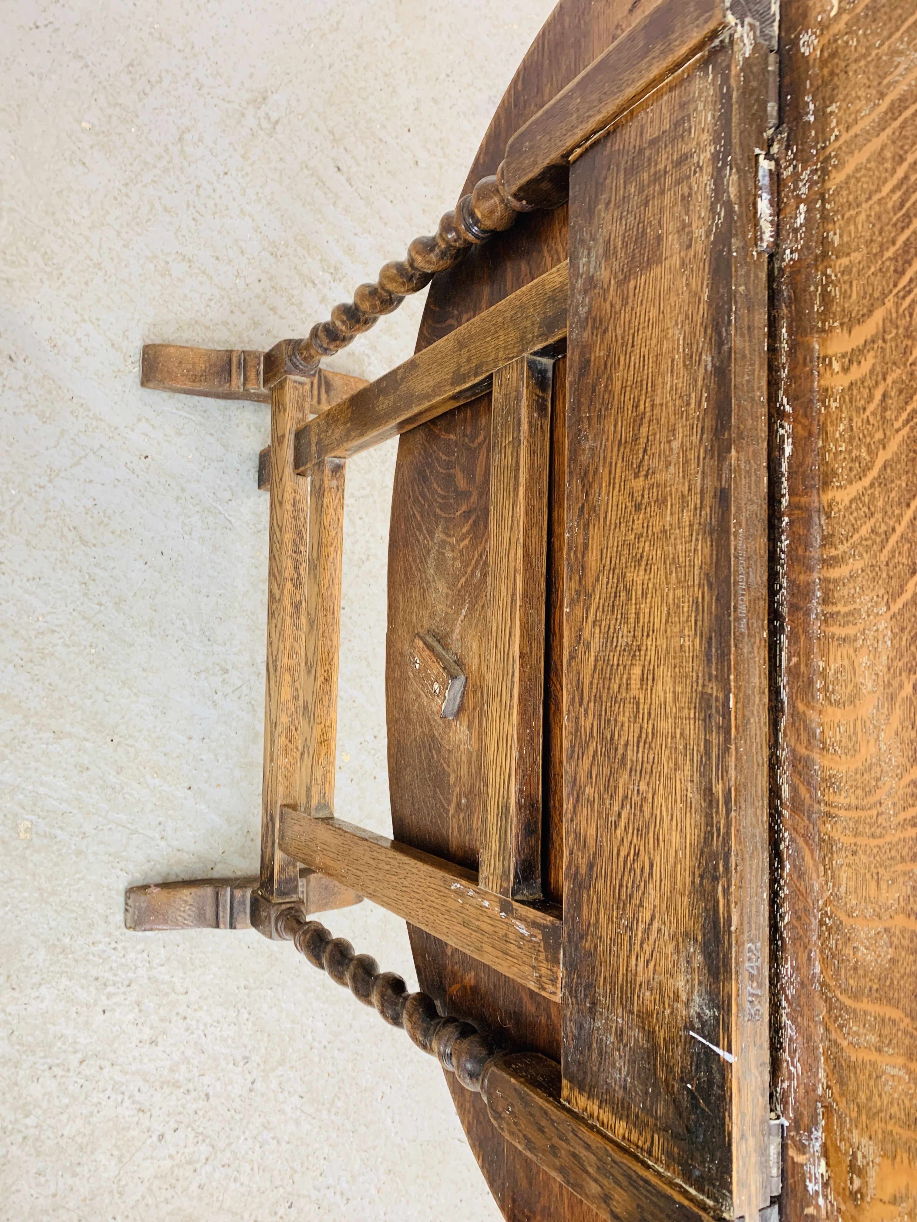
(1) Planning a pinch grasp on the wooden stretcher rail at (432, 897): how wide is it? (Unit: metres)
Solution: 0.046 m.
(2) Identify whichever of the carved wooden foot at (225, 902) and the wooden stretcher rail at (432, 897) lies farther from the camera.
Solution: The carved wooden foot.
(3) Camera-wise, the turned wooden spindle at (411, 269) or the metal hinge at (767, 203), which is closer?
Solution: The metal hinge.
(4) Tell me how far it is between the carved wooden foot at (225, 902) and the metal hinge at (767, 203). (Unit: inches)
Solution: 34.4 in.
